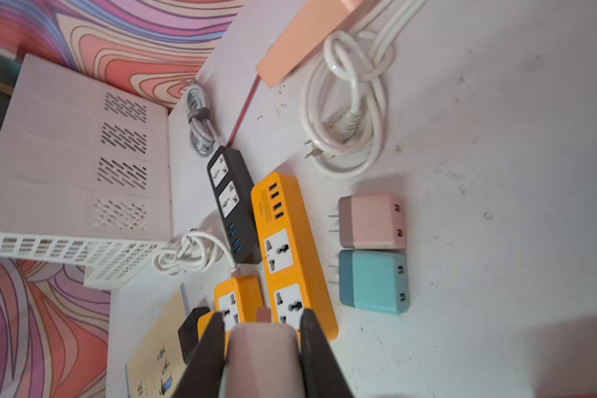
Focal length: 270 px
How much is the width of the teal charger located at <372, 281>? Roughly 0.052 metres.
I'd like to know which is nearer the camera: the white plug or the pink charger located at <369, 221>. The white plug is closer to the camera.
